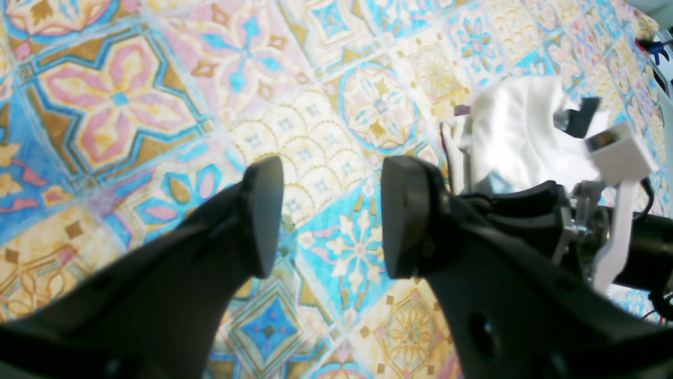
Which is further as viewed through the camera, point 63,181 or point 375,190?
point 375,190

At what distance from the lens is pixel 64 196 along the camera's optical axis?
15.5 cm

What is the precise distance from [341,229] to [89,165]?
16.3 cm

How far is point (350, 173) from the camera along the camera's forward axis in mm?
236

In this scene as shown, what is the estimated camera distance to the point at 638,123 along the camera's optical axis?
508mm

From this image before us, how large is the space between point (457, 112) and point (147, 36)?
0.275 meters

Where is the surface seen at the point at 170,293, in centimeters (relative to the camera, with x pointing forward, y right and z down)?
(6.4, -3.9, 2.3)

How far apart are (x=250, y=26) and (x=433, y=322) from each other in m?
0.283

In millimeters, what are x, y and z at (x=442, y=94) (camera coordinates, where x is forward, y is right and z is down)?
(296, 104, -102)

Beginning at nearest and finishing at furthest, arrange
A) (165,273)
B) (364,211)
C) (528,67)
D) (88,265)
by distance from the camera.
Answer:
(165,273), (88,265), (364,211), (528,67)

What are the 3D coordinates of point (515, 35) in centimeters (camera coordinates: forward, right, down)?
(37.1, 22.6, -20.6)

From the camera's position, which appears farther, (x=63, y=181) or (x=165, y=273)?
(x=63, y=181)

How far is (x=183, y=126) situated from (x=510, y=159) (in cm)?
30.4

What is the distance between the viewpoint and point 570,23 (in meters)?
0.443

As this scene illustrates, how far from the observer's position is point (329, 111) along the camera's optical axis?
235 millimetres

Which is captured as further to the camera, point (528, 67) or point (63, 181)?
point (528, 67)

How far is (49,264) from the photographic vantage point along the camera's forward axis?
0.148 m

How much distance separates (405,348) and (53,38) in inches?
12.47

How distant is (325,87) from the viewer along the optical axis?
9.32 inches

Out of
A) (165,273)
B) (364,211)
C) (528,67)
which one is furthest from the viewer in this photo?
(528,67)

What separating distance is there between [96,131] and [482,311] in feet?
0.698

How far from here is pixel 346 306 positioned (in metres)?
0.216

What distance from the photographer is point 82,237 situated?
15.6cm
